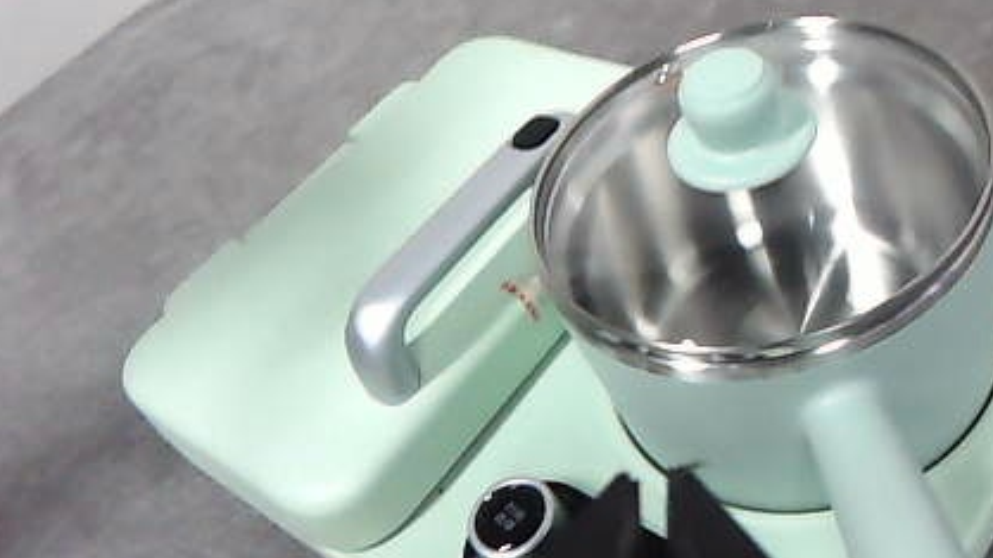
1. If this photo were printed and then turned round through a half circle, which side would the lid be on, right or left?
left
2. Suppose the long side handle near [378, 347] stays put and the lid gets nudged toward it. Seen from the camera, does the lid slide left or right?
left
